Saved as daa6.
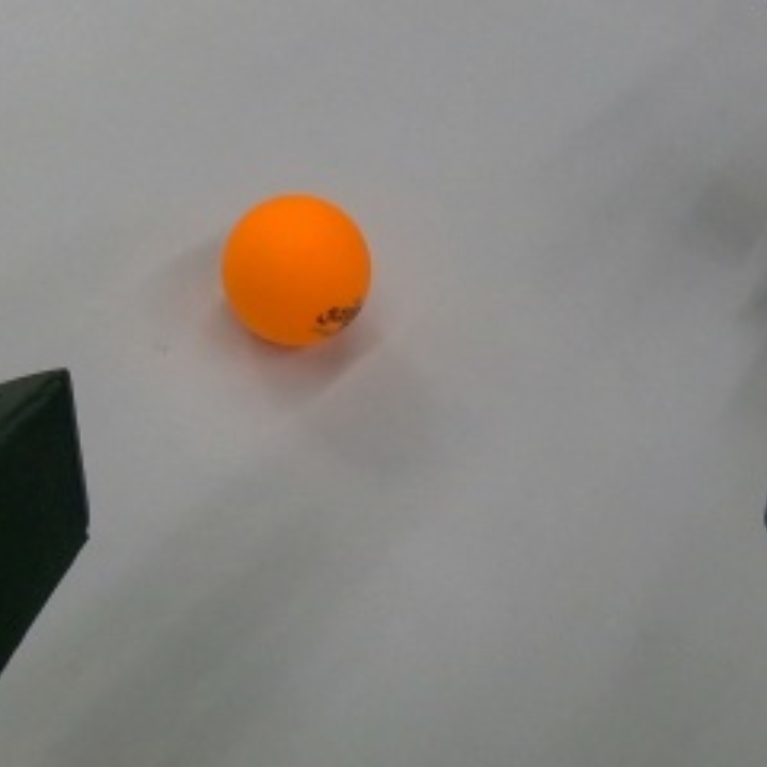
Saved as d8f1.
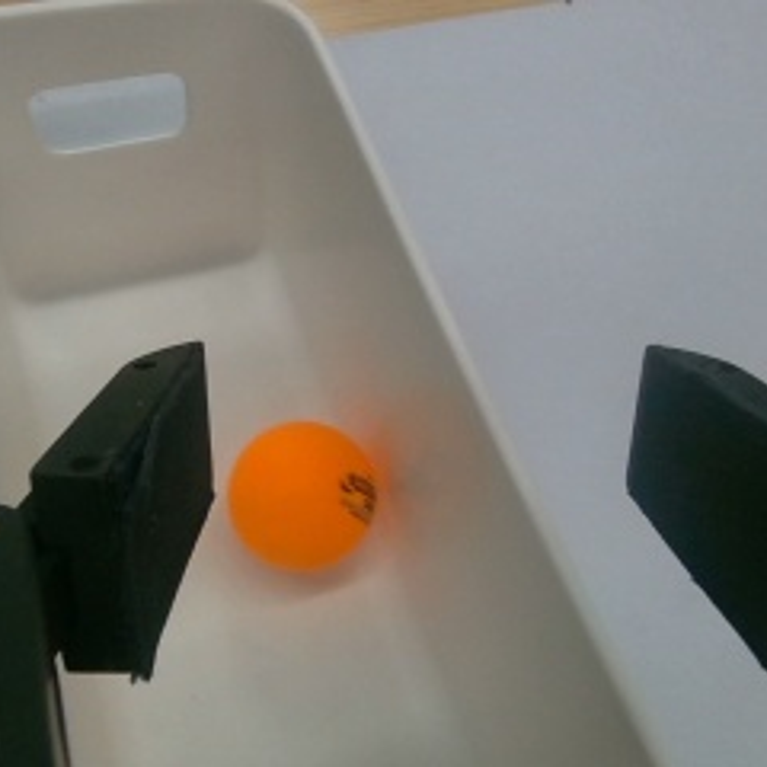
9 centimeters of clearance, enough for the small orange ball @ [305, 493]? yes
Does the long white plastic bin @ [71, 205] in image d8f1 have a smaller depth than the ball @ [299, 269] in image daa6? no
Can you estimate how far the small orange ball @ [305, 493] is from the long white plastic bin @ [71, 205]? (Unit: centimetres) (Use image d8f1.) 11 centimeters
